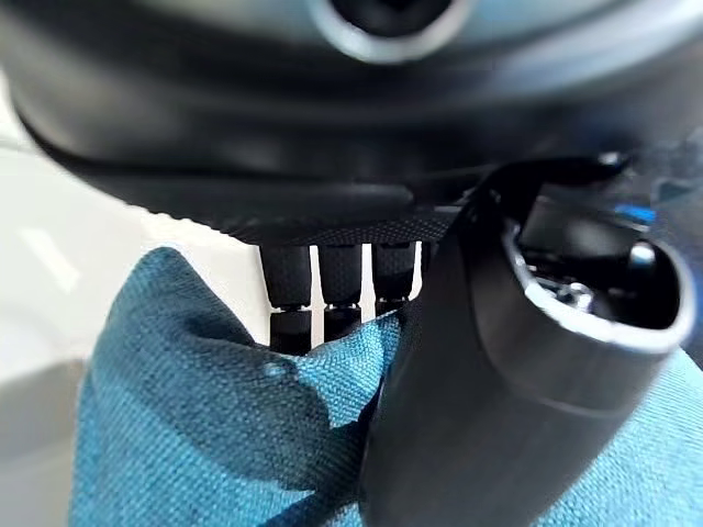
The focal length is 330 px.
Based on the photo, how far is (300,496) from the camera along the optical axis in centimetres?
8.3

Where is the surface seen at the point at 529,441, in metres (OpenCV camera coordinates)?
(0.035, 0.036, 0.072)

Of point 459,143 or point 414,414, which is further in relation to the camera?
point 414,414

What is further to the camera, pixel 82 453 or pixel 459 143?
pixel 82 453

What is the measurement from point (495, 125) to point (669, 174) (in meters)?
0.046

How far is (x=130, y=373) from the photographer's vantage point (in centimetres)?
9.5

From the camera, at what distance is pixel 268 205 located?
0.068m

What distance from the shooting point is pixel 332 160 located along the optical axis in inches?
2.39

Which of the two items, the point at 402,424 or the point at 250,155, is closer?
the point at 250,155

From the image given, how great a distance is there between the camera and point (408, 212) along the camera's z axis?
0.074m

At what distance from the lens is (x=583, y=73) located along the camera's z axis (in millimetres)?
46

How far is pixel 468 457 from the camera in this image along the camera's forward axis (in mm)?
78

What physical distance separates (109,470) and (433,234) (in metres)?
0.106

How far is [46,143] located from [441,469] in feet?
0.370

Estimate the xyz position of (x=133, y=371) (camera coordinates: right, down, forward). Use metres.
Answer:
(-0.067, 0.027, 0.095)

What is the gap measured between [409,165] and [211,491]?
90 millimetres

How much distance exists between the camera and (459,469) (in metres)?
0.080

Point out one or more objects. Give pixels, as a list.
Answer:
- teal fabric (197, 418)
